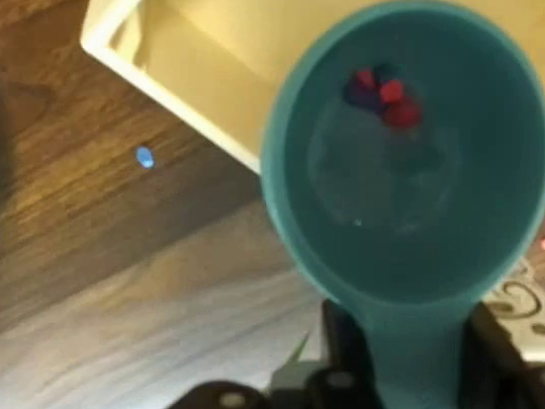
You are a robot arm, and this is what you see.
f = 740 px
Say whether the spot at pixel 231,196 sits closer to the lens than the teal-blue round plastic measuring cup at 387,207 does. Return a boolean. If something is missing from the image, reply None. False
